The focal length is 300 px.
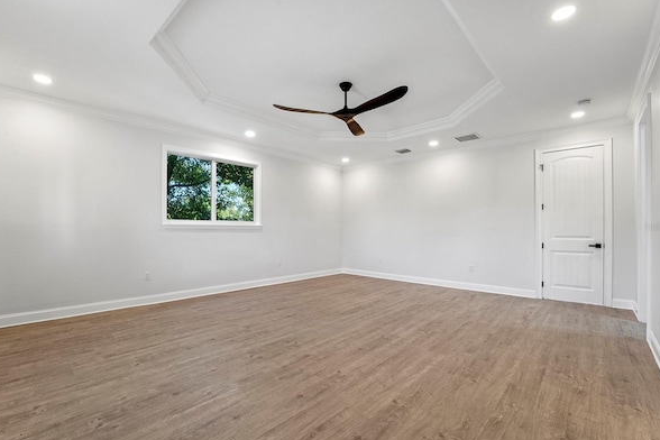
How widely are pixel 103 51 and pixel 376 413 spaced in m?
3.70

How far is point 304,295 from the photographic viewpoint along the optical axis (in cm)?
502

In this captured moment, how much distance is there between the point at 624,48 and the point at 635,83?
950 millimetres

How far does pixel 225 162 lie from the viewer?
5.47 metres

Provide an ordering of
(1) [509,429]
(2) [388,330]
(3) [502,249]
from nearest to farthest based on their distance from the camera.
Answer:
(1) [509,429] → (2) [388,330] → (3) [502,249]

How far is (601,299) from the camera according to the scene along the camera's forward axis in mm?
4423

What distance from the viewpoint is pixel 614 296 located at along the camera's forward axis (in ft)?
14.3

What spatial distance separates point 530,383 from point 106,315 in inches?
181

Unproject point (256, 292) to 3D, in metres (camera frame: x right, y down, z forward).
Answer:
(-1.29, 1.27, 5.26)

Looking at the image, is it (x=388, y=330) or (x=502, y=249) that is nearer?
(x=388, y=330)

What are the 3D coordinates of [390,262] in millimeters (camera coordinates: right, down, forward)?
(1334, 947, 6763)

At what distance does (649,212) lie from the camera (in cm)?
319

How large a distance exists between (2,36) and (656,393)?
224 inches

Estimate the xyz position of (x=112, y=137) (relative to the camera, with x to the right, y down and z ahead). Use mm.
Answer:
(-3019, -1141, 4188)

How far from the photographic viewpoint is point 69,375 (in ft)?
7.36

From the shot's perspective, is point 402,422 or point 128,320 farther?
point 128,320

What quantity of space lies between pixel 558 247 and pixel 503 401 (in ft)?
12.5

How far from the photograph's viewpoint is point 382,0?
7.61ft

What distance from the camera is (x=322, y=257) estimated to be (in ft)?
23.5

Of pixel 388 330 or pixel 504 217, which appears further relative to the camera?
pixel 504 217

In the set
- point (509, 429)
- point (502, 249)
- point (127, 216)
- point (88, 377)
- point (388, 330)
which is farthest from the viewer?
point (502, 249)

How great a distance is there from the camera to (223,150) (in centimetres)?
537

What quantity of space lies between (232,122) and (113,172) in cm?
178
